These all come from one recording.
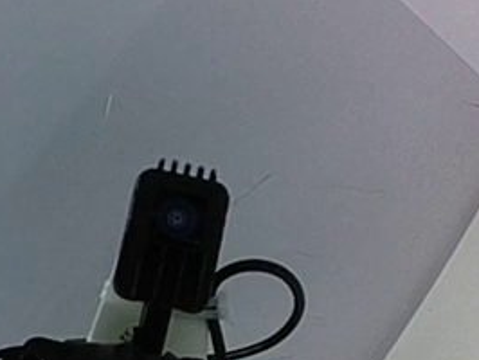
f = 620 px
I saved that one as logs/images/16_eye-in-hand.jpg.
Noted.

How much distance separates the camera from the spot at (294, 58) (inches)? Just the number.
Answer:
31.2
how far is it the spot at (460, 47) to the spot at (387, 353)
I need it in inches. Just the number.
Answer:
16.9
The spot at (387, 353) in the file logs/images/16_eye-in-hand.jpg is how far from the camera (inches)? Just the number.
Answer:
30.5
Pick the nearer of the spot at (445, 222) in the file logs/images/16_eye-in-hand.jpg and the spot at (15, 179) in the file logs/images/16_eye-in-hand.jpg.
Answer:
spot at (15, 179) in the file logs/images/16_eye-in-hand.jpg
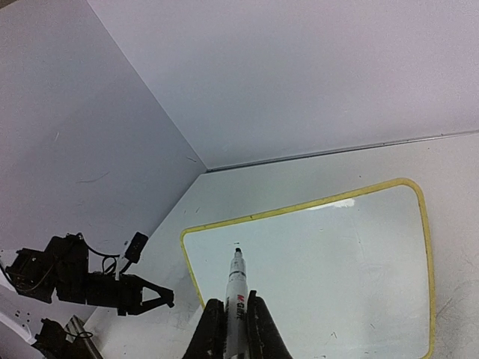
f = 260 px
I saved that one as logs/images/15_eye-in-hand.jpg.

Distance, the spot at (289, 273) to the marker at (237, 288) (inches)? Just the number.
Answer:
6.6
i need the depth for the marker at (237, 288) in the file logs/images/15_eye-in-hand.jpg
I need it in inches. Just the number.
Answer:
4.1
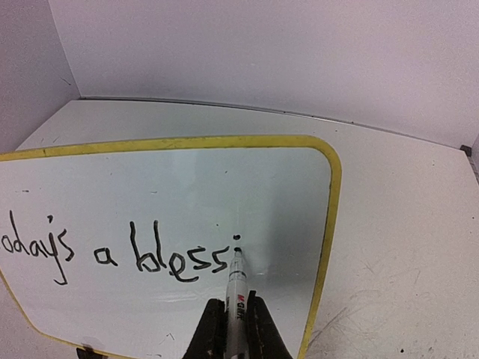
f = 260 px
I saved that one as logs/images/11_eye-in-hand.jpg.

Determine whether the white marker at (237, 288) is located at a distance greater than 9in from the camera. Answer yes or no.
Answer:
No
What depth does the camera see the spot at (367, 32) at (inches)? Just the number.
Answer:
14.7
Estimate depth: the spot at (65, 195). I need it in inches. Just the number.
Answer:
5.6
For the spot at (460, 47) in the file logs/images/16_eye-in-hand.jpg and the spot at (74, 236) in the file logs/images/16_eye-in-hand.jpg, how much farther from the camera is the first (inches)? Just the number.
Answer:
5.6
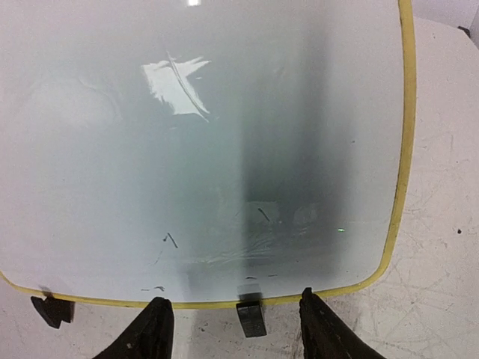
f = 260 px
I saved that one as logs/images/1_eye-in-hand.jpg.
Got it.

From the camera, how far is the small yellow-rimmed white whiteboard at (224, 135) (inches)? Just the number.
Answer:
3.7
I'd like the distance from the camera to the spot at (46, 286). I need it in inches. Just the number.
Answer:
5.8
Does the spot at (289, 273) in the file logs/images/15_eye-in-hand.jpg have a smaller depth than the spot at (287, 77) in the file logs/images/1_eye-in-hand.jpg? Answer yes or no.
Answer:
No
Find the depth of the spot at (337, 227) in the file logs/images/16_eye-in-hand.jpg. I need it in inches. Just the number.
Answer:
30.6
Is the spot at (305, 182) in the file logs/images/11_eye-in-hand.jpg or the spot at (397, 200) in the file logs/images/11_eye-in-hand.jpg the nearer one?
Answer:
spot at (305, 182) in the file logs/images/11_eye-in-hand.jpg
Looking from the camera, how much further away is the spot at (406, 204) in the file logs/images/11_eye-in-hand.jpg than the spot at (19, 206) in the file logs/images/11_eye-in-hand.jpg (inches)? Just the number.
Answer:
7.4
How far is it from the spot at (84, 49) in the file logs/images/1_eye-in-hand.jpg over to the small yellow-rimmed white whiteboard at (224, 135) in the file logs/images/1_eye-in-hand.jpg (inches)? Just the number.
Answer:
2.5
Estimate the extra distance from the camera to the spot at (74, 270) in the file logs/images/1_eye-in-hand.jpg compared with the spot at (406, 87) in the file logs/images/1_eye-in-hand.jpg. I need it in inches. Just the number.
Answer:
2.1
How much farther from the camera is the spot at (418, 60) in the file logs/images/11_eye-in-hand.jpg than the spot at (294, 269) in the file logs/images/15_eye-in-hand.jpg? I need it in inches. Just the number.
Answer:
4.3
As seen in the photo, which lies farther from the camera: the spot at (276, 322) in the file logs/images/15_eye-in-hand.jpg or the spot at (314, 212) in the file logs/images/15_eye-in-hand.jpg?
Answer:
spot at (276, 322) in the file logs/images/15_eye-in-hand.jpg
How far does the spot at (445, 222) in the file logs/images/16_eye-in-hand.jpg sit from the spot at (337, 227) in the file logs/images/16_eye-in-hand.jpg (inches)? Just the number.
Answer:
6.5
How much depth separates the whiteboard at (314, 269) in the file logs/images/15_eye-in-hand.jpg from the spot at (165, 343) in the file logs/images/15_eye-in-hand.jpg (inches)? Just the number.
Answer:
7.6
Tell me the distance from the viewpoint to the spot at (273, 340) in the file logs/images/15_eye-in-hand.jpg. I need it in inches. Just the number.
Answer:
2.5
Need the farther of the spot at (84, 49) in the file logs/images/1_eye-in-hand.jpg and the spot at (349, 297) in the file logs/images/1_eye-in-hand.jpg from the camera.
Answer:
spot at (349, 297) in the file logs/images/1_eye-in-hand.jpg
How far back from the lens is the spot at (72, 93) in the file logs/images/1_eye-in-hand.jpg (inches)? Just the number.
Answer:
3.3
